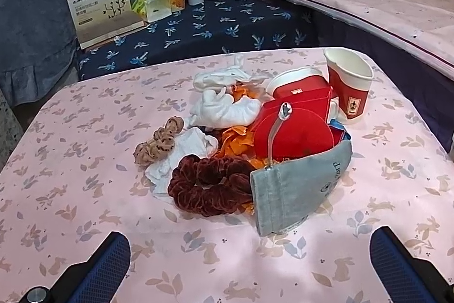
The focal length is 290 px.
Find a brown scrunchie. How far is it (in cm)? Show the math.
Location: (208, 187)
Edge pixels: (209, 216), (212, 158)
Span in pixels = sqrt((212 - 209)^2 + (216 - 158)^2) = 58 px
Physical span ≈ 5.7 cm
Distance = focal length * physical span / span in pixels = 290 * 5.7 / 58 = 28.5 cm
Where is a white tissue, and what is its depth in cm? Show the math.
Location: (192, 141)
Edge pixels: (151, 182), (205, 135)
Span in pixels = sqrt((205 - 151)^2 + (182 - 135)^2) = 72 px
Physical span ≈ 8.2 cm
Distance = focal length * physical span / span in pixels = 290 * 8.2 / 72 = 33.0 cm
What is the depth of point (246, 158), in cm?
32.5
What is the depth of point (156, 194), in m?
0.314
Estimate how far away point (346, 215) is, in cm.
27.6
